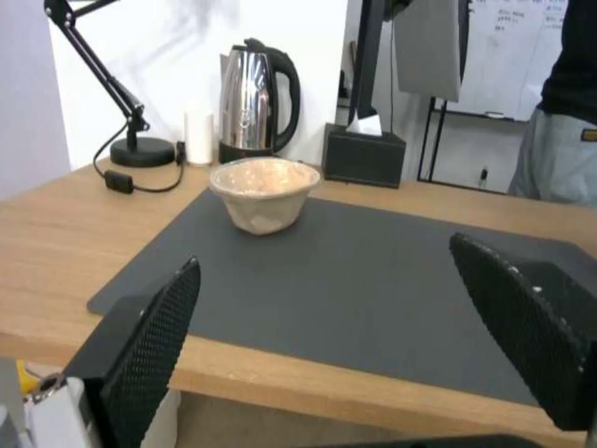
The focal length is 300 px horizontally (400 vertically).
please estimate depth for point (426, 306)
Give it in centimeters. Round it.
About 39 cm.
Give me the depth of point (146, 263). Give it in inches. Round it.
That's 16 in.
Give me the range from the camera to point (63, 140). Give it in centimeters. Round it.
Looks like 97 cm.
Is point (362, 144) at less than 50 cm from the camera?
no
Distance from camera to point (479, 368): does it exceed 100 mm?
yes
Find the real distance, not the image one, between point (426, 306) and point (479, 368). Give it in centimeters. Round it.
I get 9 cm.
